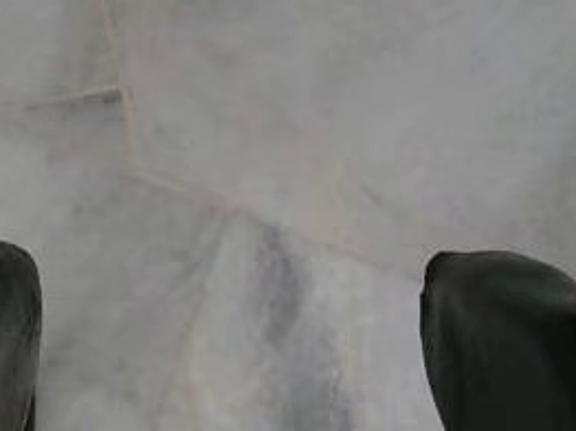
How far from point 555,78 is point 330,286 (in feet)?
0.79

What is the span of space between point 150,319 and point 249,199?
4.52 inches

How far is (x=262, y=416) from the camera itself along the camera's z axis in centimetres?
65.6

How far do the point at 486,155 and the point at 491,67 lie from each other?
2.68 inches

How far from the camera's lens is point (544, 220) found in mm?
707

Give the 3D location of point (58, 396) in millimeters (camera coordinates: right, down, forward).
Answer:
(-165, 130, 625)

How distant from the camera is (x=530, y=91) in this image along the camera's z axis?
0.71m

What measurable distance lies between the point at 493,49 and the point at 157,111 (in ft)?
0.87

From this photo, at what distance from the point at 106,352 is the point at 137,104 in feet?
0.60

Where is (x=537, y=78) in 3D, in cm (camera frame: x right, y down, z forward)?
(19.0, -10.6, 71.2)

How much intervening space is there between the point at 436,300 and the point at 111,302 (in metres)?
0.53

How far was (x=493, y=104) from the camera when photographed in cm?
70.4

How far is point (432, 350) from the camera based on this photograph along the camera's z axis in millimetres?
124

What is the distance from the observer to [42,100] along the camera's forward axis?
0.63 metres

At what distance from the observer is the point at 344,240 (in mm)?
675

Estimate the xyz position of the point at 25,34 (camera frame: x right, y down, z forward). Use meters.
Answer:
(-0.191, -0.132, 0.632)

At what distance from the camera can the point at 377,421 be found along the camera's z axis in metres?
0.67

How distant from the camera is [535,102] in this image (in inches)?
27.98
